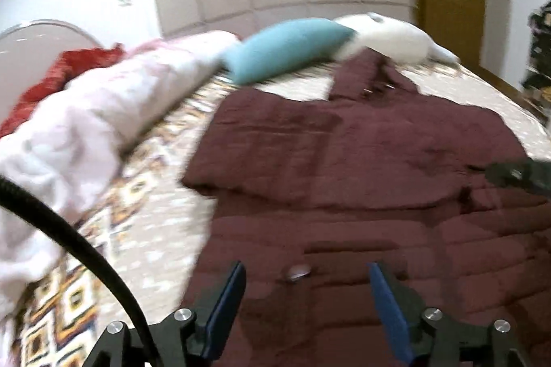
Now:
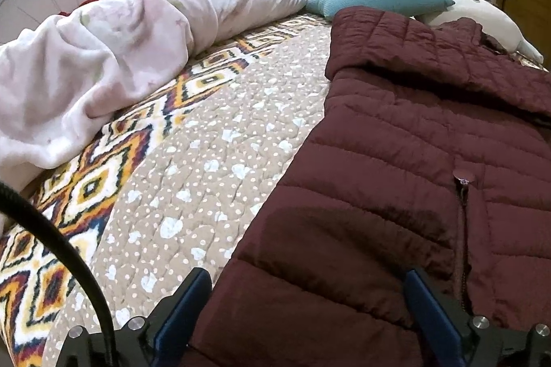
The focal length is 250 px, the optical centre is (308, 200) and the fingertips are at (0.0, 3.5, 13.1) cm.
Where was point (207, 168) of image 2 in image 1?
[147, 284]
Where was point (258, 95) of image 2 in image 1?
[172, 209]
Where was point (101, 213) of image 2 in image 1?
[90, 318]
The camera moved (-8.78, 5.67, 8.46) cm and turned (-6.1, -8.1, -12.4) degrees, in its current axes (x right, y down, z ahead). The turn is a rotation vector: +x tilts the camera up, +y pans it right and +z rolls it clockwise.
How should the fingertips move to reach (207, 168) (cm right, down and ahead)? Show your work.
In image 1: (147, 284)
Lens distortion: too large to triangulate
Depth ≈ 17.8 cm
Right of the camera ≈ -7.7 cm
Down from the camera ≈ -2.5 cm
From the fingertips = (right, down, depth) − fingertips = (-7.7, -2.5, 17.8) − (0.0, 3.5, 13.1) = (-7.7, -6.0, 4.7) cm
Between the fingers? no
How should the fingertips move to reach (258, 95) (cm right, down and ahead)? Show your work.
In image 1: (172, 209)
Lens distortion: too large to triangulate
Depth ≈ 25.3 cm
Right of the camera ≈ -5.5 cm
Down from the camera ≈ -11.5 cm
From the fingertips = (right, down, depth) − fingertips = (-5.5, -11.5, 25.3) − (0.0, 3.5, 13.1) = (-5.5, -15.0, 12.2) cm
Between the fingers? no
